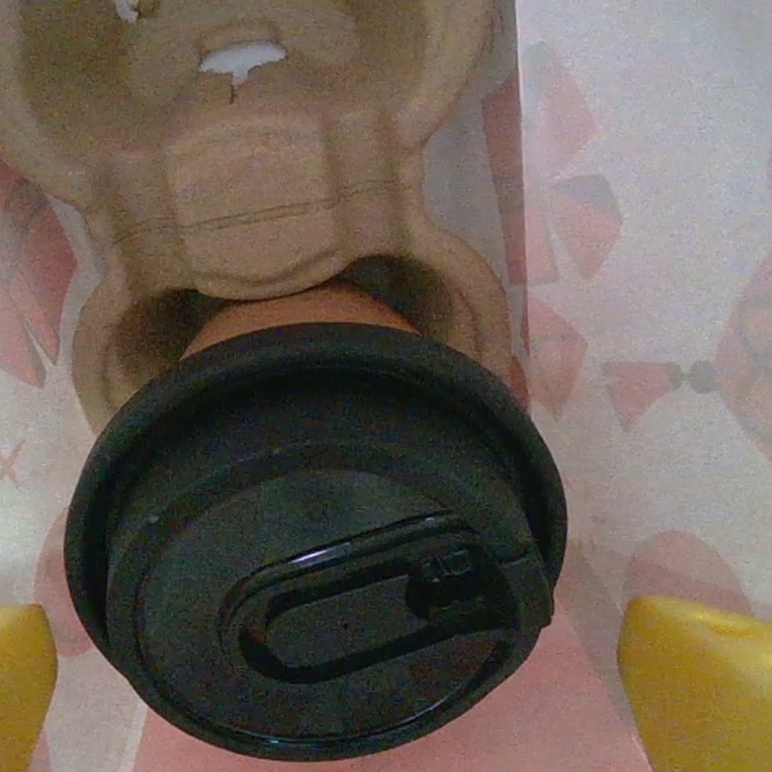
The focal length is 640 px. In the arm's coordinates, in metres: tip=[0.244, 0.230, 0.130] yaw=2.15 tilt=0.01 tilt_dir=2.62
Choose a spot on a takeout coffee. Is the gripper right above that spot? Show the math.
Takeout coffee: pixel (321, 554)
Where the gripper would land: (338, 632)
Offset right in the image ≈ -0.002 m
Offset up in the image ≈ 0.019 m
Image right, in the arm's axes = (cos(yaw), sin(yaw)) = (cos(2.15), sin(2.15)) = (-0.547, 0.837)
Image up, in the arm's axes = (-sin(yaw), cos(yaw)) = (-0.837, -0.547)
Move = offset right * image right + offset up * image up = -0.002 * (-0.547, 0.837) + 0.019 * (-0.837, -0.547) = (-0.015, -0.012) m
Target = tip + move = (0.244, 0.230) + (-0.015, -0.012) = (0.229, 0.218) m
Length of the move = sqrt((-0.015)^2 + (-0.012)^2) = 0.019 m
Lined up (within 0.02 m)? 0.019 < 0.02, so yes
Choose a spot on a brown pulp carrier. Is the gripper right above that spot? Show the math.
Brown pulp carrier: pixel (266, 179)
Where the gripper would land: (338, 632)
Offset right in the image ≈ -0.010 m
Offset up in the image ≈ 0.059 m
Image right, in the arm's axes = (cos(yaw), sin(yaw)) = (cos(2.15), sin(2.15)) = (-0.547, 0.837)
Image up, in the arm's axes = (-sin(yaw), cos(yaw)) = (-0.837, -0.547)
Move = offset right * image right + offset up * image up = -0.010 * (-0.547, 0.837) + 0.059 * (-0.837, -0.547) = (-0.044, -0.041) m
Target = tip + move = (0.244, 0.230) + (-0.044, -0.041) = (0.200, 0.189) m
Length of the move = sqrt((-0.044)^2 + (-0.041)^2) = 0.060 m
Lined up (within 0.02 m)? 0.060 >= 0.02, so no
